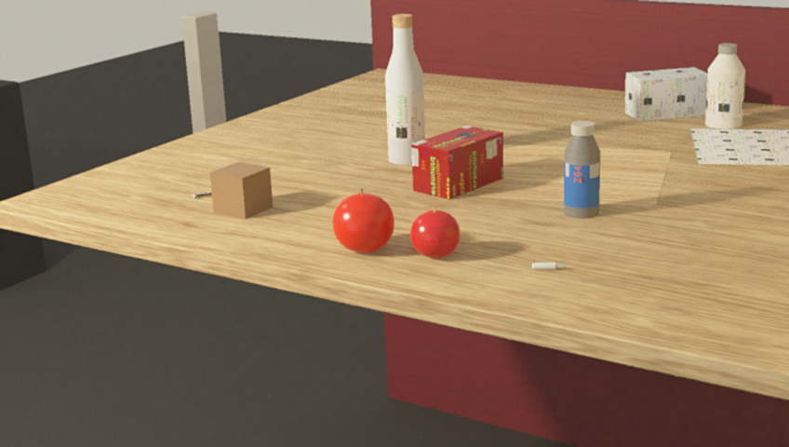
Operator: What is the distance between the camera and the bottle at (404, 94)? (Unit: m) A rough figure will do. Reply in plain English.
Robot: Depth: 1.8 metres.
Operator: Determine the additional camera distance of the box at (666, 94) over the block at (241, 190). (Unit: m) A rough figure will do. Reply in plain English.
Robot: 0.4 metres farther.
Operator: Tell me the distance from the viewpoint to the point at (495, 223). (Unit: m) A rough figure will do. Reply in plain English.
Robot: About 1.6 metres.
Operator: I'd like the distance from the camera to the point at (430, 130). (Unit: m) A rough figure will do. Reply in plain English.
Robot: Depth: 2.1 metres.
Operator: Hey, which is nearer the camera, the point at (564, 210) or the point at (665, 113)? Reply in plain English.
Robot: The point at (564, 210), by the look of it.
